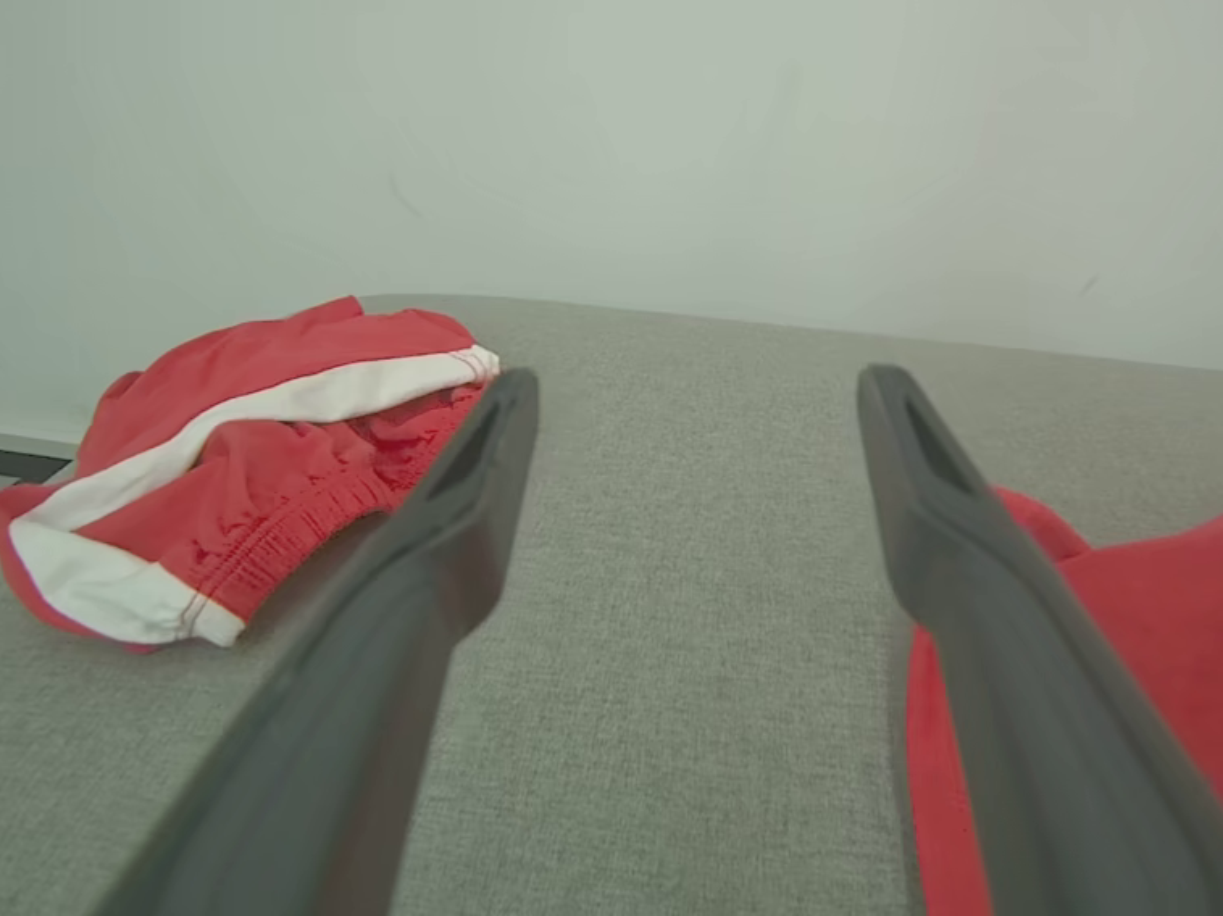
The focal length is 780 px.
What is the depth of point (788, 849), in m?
0.203
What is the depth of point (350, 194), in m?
0.661
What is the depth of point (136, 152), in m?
0.660
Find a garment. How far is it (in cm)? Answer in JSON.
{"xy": [268, 437], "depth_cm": 28.1}
